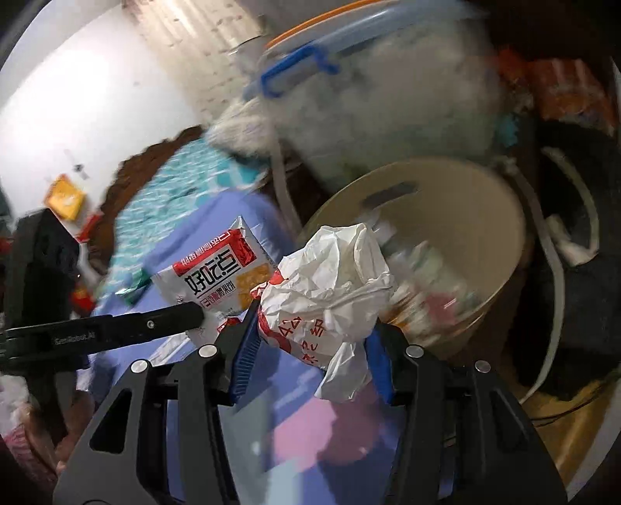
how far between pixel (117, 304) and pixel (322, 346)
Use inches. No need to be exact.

28 inches

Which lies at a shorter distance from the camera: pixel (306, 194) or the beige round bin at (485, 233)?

the beige round bin at (485, 233)

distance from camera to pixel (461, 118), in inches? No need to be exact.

9 inches

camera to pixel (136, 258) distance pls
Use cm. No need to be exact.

86 centimetres

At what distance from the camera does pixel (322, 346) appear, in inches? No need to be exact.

4 inches

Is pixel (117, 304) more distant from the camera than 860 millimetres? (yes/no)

no

